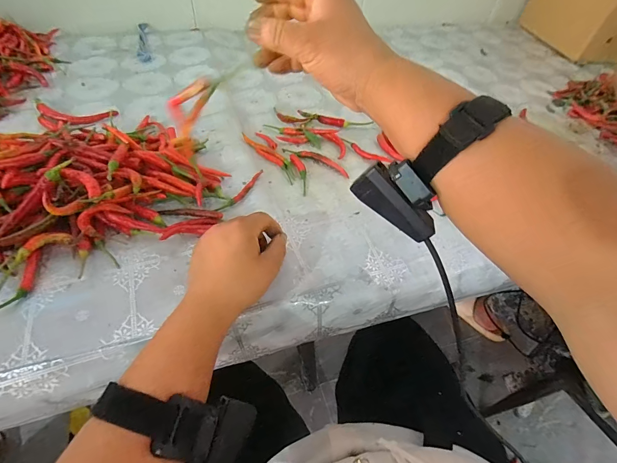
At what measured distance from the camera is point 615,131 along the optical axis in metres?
0.569

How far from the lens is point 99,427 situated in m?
0.205

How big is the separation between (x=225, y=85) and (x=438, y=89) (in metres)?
0.436

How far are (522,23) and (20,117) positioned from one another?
3.847ft

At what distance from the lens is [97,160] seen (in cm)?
37.5

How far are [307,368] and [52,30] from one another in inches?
37.90

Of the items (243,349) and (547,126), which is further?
(547,126)

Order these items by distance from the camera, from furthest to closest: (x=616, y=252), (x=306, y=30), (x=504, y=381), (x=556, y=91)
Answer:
(x=504, y=381)
(x=556, y=91)
(x=306, y=30)
(x=616, y=252)

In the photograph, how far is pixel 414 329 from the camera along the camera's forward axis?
53.8 cm

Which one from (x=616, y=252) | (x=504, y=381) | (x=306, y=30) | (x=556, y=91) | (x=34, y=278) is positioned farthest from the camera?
(x=504, y=381)

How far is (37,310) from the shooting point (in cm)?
30.1

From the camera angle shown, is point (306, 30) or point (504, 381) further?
point (504, 381)

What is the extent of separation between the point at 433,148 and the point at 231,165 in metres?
0.290

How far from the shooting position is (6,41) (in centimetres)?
55.8

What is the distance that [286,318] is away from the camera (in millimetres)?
327

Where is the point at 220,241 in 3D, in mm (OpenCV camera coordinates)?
(-78, 9, 292)

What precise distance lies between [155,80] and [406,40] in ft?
1.915

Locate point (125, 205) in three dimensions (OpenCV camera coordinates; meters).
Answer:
(-0.197, -0.028, 0.355)

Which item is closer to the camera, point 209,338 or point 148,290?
point 209,338

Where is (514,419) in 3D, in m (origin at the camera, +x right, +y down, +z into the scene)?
(0.582, 0.533, 0.936)

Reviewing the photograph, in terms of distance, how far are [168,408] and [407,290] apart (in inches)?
9.93

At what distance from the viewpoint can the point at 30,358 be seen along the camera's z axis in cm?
27.2

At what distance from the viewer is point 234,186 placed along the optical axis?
42.1cm
